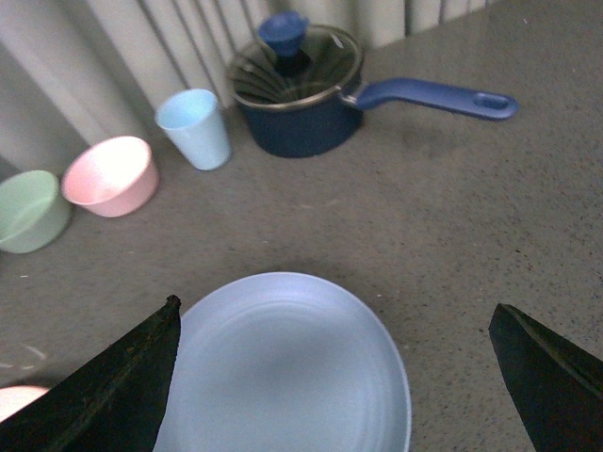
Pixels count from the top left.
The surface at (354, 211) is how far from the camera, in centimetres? 42.0 cm from the camera.
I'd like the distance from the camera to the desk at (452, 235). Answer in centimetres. Close to 37.7 cm.
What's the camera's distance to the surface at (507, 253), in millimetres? Roughly 353 mm.
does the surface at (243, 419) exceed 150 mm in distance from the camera Yes.
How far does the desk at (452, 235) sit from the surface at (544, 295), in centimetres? roughly 9.4 cm
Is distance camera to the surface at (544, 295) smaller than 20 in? Yes.
